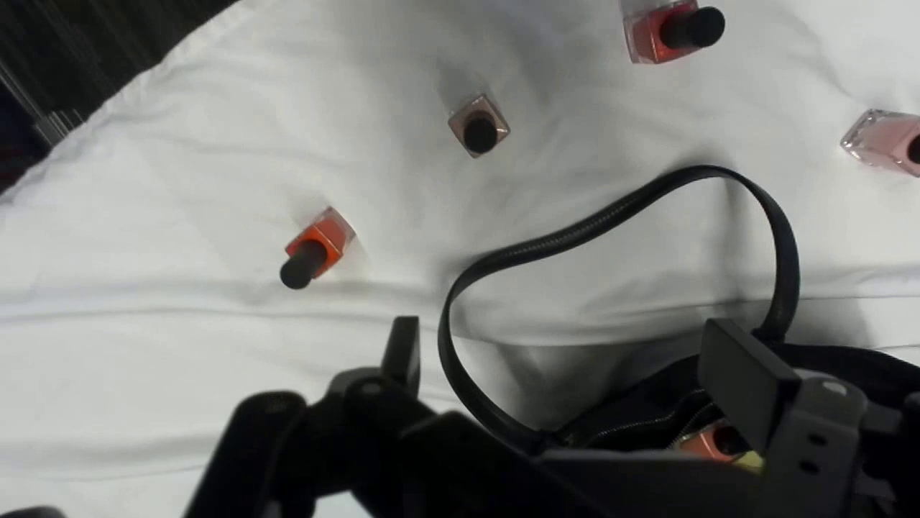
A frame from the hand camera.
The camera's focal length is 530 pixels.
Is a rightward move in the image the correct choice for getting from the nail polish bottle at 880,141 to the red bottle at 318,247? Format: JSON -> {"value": "no"}
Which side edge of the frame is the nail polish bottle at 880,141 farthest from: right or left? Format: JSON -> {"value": "left"}
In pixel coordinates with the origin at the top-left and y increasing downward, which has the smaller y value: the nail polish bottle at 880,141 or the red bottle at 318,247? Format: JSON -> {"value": "the nail polish bottle"}
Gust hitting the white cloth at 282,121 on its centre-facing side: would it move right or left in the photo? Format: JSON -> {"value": "left"}
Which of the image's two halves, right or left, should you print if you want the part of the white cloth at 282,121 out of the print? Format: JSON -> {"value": "right"}
